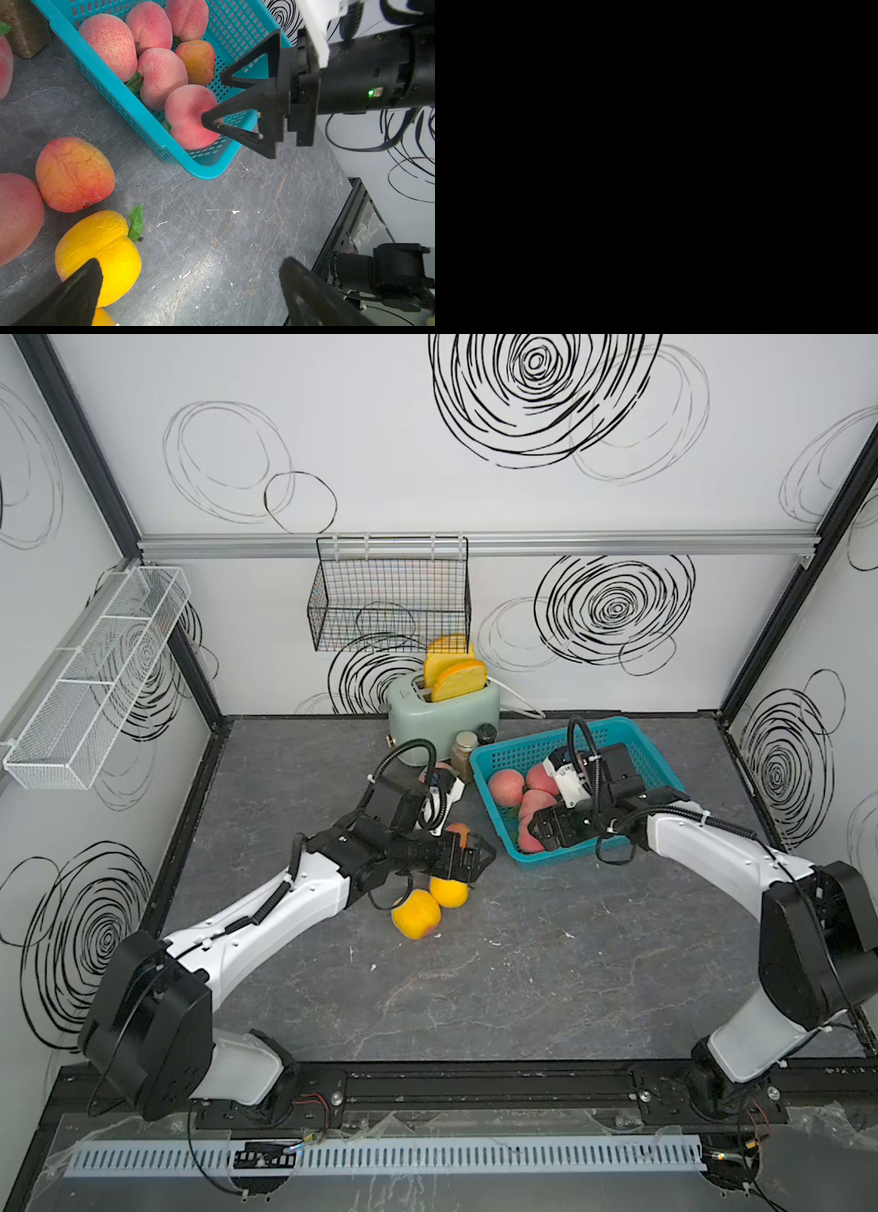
how far do I still have to push forward to be even with the yellow peach near column 99, row 252
(in centimeters) No need to be exact. Reply in plain English. Answer: Along the tool axis, the yellow peach near column 99, row 252 sits beyond the tool tip by 5 centimetres.
From this vantage point, how far off is the creased peach near column 74, row 174? (in centimeters) No need to be exact. Reply in plain English. Answer: The distance between the camera and the creased peach near column 74, row 174 comes out to 18 centimetres.
Looking at the image, how far left or right of the fingertips is the creased peach near column 74, row 174? (in centimeters) No need to be exact. Reply in plain English. Answer: Relative to the jaws, the side-to-side position of the creased peach near column 74, row 174 is 11 centimetres left.
